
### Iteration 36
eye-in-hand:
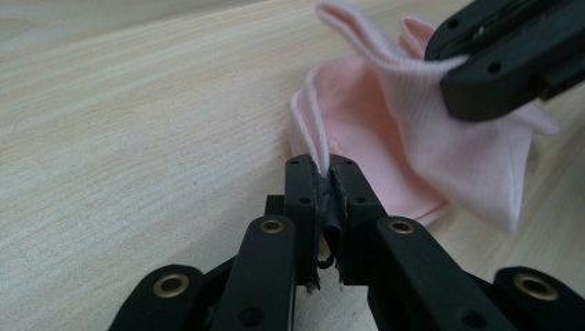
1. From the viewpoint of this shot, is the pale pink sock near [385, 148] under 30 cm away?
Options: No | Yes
Yes

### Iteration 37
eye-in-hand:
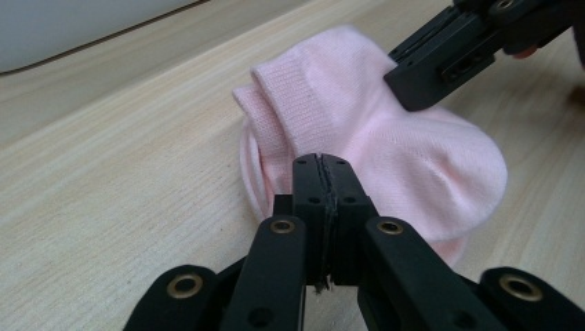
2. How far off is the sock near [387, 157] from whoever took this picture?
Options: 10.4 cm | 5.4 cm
10.4 cm
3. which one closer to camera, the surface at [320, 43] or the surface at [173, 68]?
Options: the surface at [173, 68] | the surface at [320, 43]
the surface at [320, 43]
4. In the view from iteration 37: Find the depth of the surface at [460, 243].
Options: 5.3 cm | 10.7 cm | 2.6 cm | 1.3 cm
10.7 cm
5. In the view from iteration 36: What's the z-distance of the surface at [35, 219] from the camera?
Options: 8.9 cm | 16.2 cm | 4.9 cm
8.9 cm

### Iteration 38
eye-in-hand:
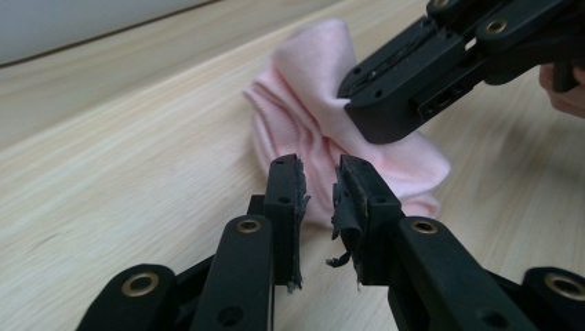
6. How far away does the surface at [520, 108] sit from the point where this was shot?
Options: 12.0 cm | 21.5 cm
21.5 cm

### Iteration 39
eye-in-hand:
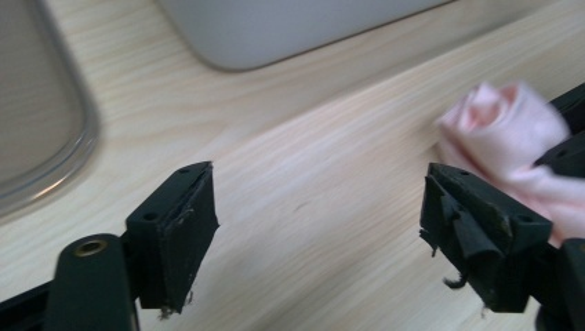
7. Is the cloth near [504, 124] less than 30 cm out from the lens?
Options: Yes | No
Yes
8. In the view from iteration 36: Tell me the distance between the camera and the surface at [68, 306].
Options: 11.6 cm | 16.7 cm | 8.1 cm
8.1 cm
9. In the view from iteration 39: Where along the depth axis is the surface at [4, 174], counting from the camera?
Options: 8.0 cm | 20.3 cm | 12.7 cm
12.7 cm
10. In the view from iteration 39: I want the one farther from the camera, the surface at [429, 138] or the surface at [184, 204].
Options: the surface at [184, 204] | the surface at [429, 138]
the surface at [429, 138]
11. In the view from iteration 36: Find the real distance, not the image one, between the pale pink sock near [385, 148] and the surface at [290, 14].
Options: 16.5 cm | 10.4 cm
10.4 cm
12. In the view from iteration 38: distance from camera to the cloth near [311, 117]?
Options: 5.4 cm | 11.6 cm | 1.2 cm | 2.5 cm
11.6 cm
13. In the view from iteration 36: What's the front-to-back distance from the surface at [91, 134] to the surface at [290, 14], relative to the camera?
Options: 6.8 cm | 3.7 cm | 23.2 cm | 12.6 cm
6.8 cm
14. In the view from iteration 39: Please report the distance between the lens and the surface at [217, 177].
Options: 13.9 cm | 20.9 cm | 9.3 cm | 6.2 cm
13.9 cm
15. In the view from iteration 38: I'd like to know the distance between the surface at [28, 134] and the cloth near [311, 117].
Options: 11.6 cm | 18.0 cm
11.6 cm
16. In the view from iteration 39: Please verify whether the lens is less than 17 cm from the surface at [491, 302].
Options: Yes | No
Yes
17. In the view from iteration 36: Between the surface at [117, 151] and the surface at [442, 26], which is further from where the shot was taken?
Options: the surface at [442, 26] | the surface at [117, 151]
the surface at [117, 151]
